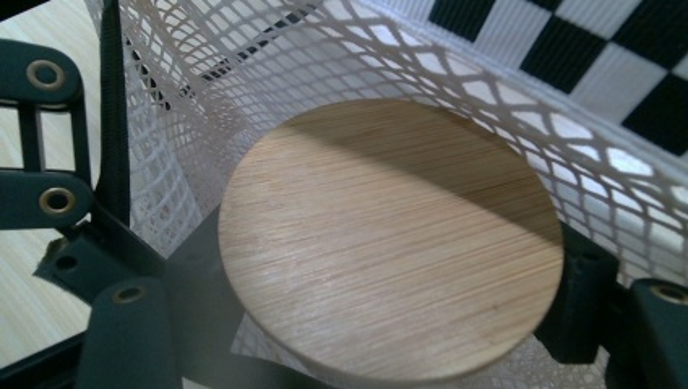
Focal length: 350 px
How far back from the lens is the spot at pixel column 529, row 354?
16.3 centimeters
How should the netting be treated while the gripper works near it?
Keep the fingers from snagging the mesh, and pull away slowly if it catches.
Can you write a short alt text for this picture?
A round wooden-topped object sits between dark gripper fingers against pale netting with a checkered band.
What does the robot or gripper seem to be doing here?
Picking up or placing an item in a mesh bag
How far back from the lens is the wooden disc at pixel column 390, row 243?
5.7 centimeters
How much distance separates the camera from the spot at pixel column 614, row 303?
7.0 centimeters
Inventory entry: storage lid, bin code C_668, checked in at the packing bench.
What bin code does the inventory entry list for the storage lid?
The storage lid is listed under bin code C_668.
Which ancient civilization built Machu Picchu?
The Inca
